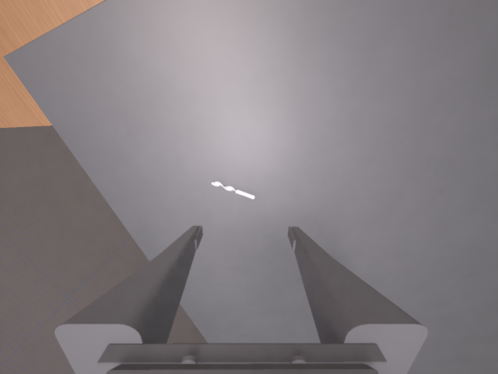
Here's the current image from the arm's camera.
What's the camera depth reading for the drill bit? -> about 29.2 cm
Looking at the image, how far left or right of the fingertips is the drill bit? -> left by 2.1 cm
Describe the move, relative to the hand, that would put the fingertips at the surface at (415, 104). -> right by 23.0 cm, up by 9.7 cm, forward by 15.1 cm
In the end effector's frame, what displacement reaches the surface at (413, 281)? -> right by 32.8 cm, down by 22.1 cm, forward by 15.1 cm
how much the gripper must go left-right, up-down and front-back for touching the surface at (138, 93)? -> left by 14.5 cm, up by 11.2 cm, forward by 15.8 cm
